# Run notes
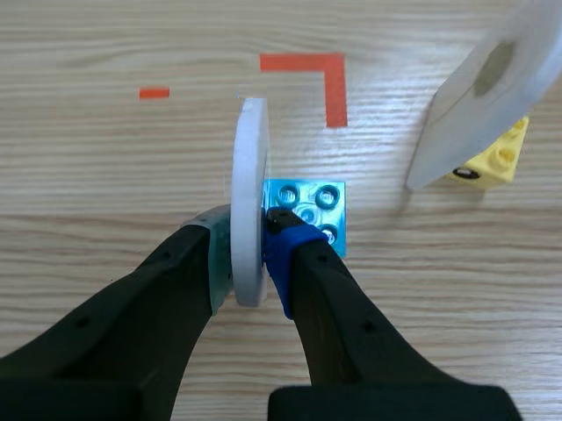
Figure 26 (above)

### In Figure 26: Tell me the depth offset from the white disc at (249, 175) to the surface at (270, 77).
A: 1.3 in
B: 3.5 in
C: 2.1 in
B

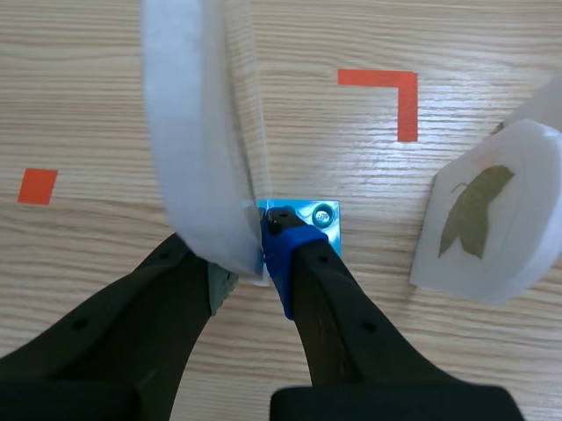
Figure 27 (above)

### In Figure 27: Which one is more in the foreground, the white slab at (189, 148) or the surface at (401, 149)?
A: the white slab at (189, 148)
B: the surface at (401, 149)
A

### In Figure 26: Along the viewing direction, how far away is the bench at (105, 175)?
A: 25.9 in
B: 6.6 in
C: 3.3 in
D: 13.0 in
B

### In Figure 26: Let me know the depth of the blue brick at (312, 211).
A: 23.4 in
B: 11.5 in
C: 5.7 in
C

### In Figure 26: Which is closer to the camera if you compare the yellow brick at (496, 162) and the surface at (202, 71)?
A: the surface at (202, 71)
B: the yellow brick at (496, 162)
B

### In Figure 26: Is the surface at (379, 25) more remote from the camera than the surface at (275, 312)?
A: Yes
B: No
A

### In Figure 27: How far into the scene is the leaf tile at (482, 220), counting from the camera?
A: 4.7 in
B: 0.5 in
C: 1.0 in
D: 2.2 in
A

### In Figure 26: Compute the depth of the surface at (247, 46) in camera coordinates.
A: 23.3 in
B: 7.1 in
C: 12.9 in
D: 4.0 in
B

